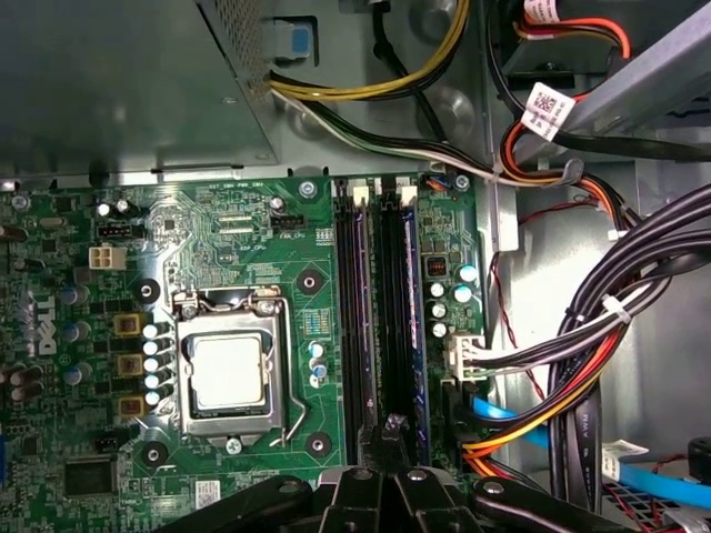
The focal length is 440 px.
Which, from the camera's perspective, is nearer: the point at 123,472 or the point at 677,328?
the point at 123,472

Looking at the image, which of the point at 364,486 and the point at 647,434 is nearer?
the point at 364,486

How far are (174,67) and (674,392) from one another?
270 millimetres

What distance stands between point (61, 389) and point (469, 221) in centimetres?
20.5

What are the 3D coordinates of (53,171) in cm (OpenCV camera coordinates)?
(-14.3, -4.7, 20.6)

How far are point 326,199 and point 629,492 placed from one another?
174 mm

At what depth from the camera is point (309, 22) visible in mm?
220

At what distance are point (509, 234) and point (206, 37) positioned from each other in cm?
16.1

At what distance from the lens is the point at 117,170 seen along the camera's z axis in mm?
209

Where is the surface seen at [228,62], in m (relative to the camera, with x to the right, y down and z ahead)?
(-0.035, -0.057, 0.119)

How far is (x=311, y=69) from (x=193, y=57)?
0.386ft

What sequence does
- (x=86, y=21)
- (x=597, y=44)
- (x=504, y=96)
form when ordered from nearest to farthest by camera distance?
(x=86, y=21)
(x=504, y=96)
(x=597, y=44)

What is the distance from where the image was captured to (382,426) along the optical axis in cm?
19.6

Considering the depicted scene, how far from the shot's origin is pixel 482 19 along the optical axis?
216mm

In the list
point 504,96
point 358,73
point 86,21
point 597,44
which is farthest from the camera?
point 358,73

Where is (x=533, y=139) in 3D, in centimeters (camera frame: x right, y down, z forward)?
(7.0, -5.2, 17.1)

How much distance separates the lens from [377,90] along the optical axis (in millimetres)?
183

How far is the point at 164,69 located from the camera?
0.390 feet

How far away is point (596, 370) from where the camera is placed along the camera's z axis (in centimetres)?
15.2

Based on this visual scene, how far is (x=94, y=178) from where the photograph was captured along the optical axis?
0.696 ft

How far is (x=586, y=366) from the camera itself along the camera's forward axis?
0.157m

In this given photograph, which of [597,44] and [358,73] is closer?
[597,44]

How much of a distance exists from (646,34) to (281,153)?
0.553ft
